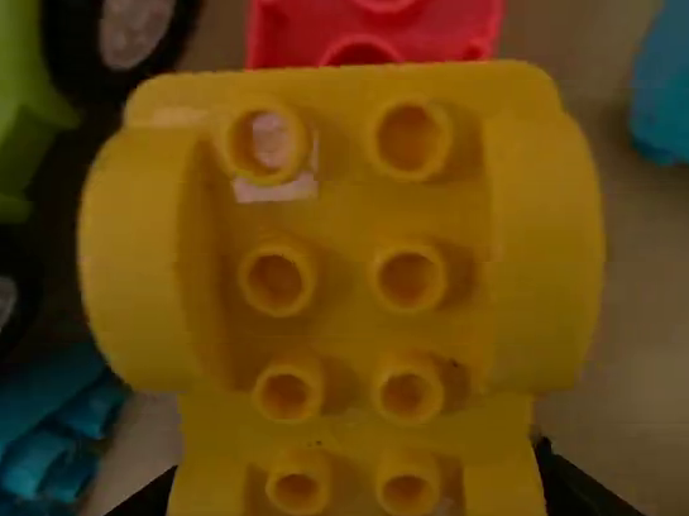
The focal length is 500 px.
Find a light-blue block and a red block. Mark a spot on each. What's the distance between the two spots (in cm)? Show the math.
Light-blue block: pixel (13, 468), depth ≈ 7.4 cm
Red block: pixel (373, 24), depth ≈ 6.6 cm
Offset across the image ≈ 8.3 cm
Depth offset = 7.4 − 6.6 = 0.8 cm
Straight-line distance = √(offset across the image² + depth offset²) = √(8.3² + 0.8²) = 8.3 cm
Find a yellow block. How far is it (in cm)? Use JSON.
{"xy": [343, 252], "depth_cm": 5.9}
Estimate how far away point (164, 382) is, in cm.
5.9
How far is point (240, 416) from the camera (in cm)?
6.8
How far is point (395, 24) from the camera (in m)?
0.07
